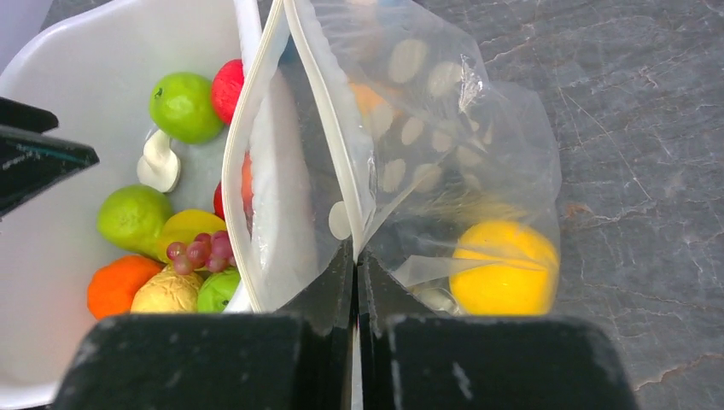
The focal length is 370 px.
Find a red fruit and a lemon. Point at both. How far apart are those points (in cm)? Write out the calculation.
Red fruit: at (227, 83), depth ≈ 36.7 cm
Lemon: at (192, 222), depth ≈ 36.5 cm
Offset in the image plane ≈ 14.3 cm
Depth offset = 36.7 - 36.5 = 0.2 cm
Straight-line distance = √(offset in the image plane² + depth offset²) = √(14.3² + 0.2²) = 14.3 cm
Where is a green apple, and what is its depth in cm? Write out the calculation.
Pixel: (184, 117)
Edge pixels: (173, 74), (193, 143)
Size in the image = √((193 - 173)² + (143 - 74)²) = 72 px
Physical size ≈ 7.6 cm
Depth = focal length × physical size / size in the image = 370 × 7.6 / 72 = 39.1 cm
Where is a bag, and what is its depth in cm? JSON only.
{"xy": [440, 225], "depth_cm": 31.0}
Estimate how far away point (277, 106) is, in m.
0.249
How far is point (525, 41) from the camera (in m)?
0.371
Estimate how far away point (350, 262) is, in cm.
11.8
